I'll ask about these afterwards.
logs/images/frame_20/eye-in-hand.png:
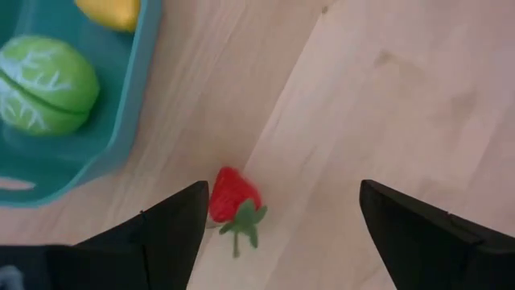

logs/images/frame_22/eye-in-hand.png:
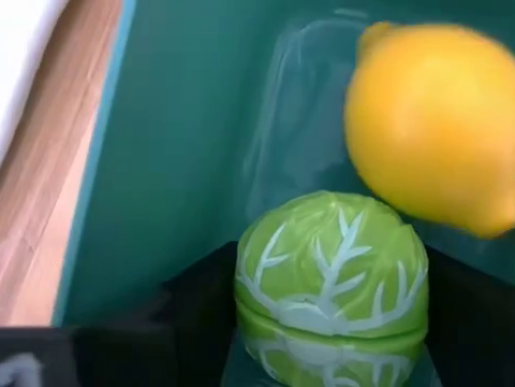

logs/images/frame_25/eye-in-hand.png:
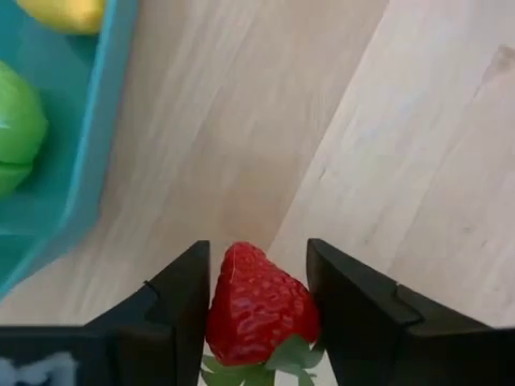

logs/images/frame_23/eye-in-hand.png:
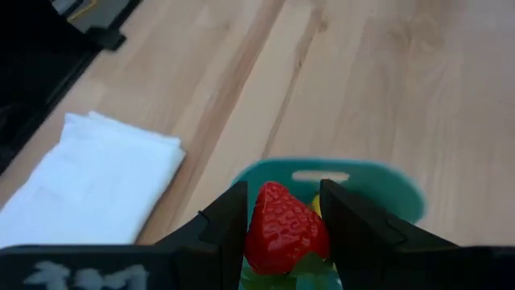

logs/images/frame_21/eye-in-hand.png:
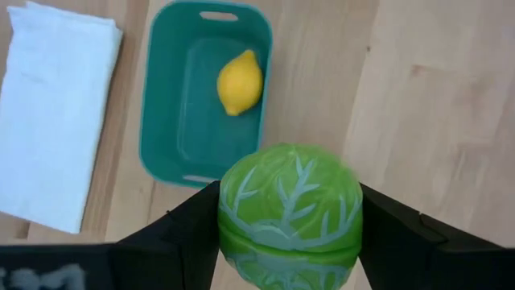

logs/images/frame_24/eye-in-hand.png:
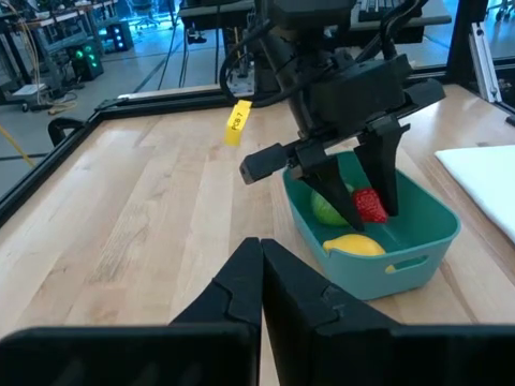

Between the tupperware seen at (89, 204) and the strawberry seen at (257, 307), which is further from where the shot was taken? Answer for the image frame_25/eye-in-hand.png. My answer is the tupperware.
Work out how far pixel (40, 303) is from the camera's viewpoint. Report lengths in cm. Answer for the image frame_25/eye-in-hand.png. Depth: 14.1 cm.
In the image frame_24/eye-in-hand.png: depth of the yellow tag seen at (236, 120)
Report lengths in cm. The yellow tag seen at (236, 120) sits about 26.7 cm away.
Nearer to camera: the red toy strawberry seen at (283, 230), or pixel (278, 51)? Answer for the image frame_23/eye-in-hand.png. The red toy strawberry seen at (283, 230) is in front.
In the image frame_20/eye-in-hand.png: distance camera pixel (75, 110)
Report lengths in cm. 14.2 cm or so.
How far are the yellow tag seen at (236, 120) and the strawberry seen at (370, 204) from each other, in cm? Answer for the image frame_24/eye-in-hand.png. Approximately 14.0 cm.
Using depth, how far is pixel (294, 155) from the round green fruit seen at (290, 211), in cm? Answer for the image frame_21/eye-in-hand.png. The distance is about 1.7 cm.
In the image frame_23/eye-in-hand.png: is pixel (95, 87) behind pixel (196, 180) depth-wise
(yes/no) yes
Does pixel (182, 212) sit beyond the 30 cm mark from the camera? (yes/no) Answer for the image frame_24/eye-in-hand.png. yes
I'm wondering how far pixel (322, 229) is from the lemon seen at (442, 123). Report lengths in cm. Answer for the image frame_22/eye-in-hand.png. Looks like 3.7 cm.
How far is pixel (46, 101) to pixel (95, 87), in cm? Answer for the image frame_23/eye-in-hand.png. I'd say 5.3 cm.
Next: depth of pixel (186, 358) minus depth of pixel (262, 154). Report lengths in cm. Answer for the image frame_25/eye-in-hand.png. Around -7.6 cm, I think.
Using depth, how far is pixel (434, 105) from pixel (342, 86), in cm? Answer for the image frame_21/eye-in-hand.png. ~9.2 cm
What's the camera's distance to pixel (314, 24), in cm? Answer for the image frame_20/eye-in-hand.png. It's about 17.2 cm away.
